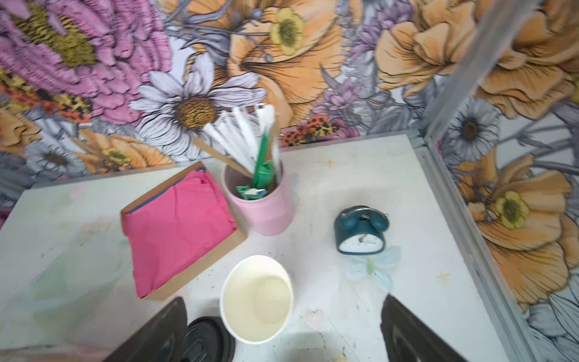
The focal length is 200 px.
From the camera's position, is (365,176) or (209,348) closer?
(209,348)

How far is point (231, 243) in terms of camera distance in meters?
0.41

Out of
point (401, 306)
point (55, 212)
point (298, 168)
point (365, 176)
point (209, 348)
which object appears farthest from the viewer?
point (55, 212)

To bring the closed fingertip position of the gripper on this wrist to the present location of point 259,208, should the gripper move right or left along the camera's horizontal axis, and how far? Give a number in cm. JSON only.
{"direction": "left", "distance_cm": 3.9}

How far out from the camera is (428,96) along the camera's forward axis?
1.536 ft

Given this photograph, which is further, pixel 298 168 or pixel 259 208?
pixel 298 168

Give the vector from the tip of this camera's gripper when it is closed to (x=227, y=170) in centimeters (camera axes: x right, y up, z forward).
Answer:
(-9.5, 8.3, 25.2)

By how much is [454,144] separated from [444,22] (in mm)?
246

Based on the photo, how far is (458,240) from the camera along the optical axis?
0.40 meters

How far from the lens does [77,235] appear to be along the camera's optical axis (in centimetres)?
50.8

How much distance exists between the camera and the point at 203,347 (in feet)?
1.05

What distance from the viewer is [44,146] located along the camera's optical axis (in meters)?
0.52

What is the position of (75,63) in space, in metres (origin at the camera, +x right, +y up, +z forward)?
(-0.374, 0.217, 0.364)

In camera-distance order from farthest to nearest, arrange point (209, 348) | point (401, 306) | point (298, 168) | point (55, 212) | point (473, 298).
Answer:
1. point (55, 212)
2. point (298, 168)
3. point (473, 298)
4. point (209, 348)
5. point (401, 306)

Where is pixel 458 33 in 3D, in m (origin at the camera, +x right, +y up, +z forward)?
(0.310, 0.264, 0.361)

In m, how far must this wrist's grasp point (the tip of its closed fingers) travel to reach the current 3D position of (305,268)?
0.32

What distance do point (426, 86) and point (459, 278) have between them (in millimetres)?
370

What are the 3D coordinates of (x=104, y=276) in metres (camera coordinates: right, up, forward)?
(-0.398, -0.175, 0.447)

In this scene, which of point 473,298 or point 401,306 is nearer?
point 401,306

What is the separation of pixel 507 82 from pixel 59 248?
99.8 cm

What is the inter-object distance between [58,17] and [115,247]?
16.19 inches

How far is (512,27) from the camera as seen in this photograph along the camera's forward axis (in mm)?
323

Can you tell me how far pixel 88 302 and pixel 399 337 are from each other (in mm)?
598

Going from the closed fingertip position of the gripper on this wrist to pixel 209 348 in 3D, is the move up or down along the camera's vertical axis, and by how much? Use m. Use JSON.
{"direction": "down", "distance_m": 0.178}

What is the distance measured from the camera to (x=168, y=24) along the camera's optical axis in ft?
1.06

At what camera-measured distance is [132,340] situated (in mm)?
68

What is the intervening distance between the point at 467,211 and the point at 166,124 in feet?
2.37
